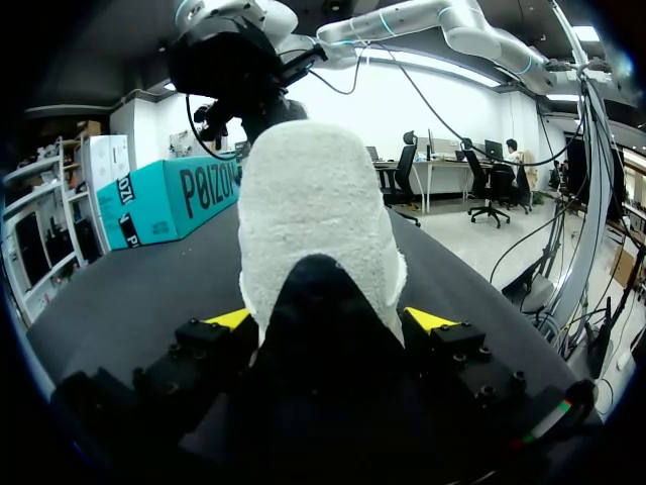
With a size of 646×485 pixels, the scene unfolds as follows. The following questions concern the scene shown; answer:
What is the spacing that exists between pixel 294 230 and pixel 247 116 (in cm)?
15.2

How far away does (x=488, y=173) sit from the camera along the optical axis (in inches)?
80.82

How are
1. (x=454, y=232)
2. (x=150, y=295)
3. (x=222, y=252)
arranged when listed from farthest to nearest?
1. (x=454, y=232)
2. (x=222, y=252)
3. (x=150, y=295)

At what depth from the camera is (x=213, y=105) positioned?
0.153 metres

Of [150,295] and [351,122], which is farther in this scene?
[351,122]

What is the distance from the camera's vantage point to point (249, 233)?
7.1 cm

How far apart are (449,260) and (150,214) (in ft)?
1.616

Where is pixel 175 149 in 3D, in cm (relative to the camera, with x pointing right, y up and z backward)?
(-264.1, 153.2, -274.4)

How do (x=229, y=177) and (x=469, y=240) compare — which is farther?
(x=469, y=240)

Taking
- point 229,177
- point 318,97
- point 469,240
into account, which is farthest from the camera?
point 318,97

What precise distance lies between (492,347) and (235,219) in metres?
0.465

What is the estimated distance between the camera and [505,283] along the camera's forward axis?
116.8 cm

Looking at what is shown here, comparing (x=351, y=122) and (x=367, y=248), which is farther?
(x=351, y=122)

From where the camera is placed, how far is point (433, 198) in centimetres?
346.0

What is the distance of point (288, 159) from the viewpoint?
0.067m

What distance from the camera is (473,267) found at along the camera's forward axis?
4.766ft

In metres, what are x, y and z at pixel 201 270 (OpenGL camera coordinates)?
(-0.153, -0.039, -0.223)

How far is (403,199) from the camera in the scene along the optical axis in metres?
2.213

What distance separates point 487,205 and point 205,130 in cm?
337.5

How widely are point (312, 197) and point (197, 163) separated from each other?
1.559ft

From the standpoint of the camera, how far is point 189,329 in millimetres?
64

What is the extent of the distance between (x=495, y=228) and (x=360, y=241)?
2.914m

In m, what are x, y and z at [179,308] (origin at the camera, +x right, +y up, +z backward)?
(-0.138, -0.066, -0.154)
